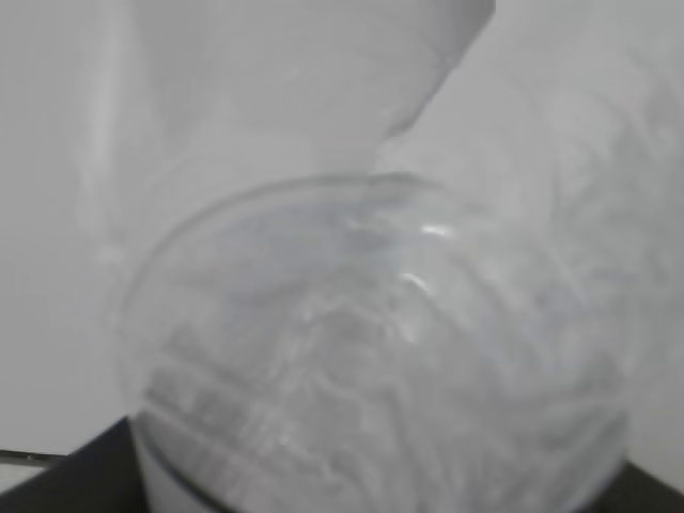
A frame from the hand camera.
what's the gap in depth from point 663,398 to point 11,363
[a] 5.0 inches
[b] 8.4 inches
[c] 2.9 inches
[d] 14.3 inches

c

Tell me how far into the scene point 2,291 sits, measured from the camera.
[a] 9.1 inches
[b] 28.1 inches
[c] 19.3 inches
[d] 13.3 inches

a

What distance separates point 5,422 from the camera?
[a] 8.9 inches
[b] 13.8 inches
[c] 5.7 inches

a

